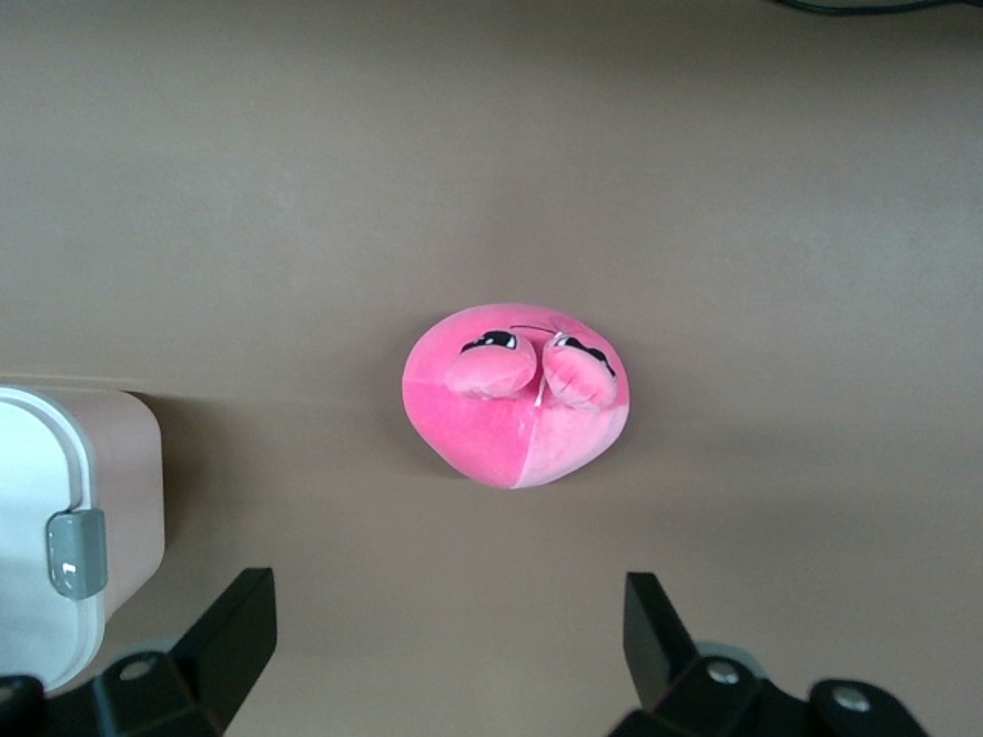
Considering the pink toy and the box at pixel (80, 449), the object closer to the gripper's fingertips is the pink toy.
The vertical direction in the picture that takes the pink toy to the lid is down.
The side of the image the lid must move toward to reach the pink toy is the right.
